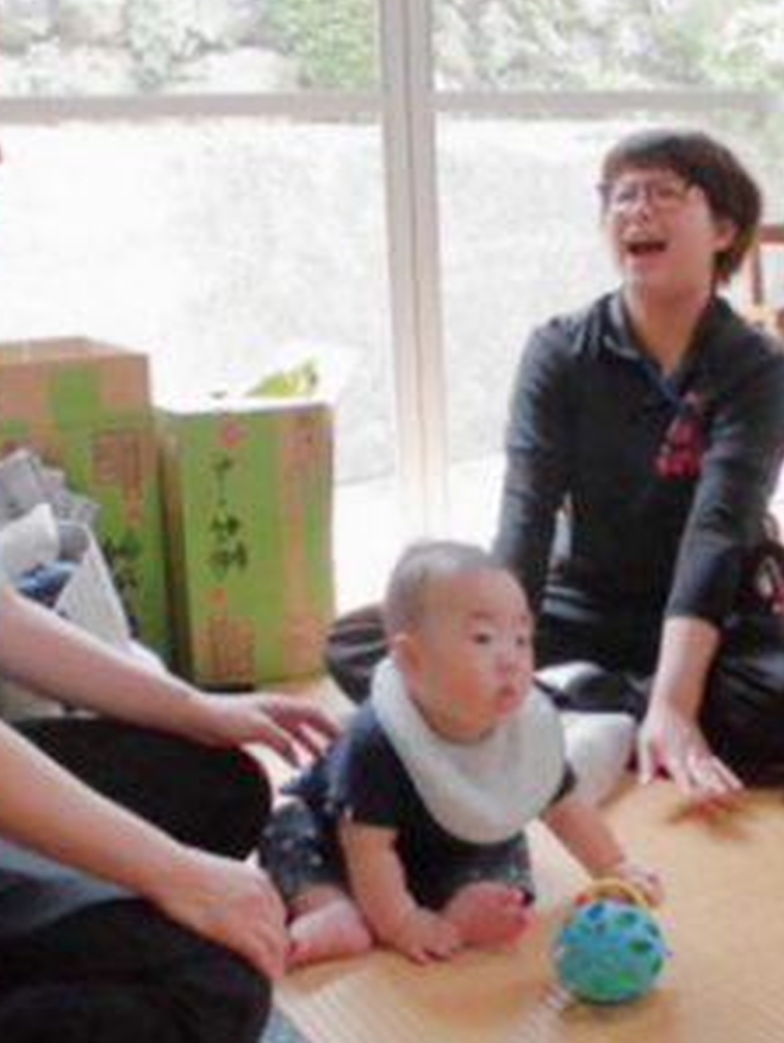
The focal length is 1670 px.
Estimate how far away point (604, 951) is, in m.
1.716
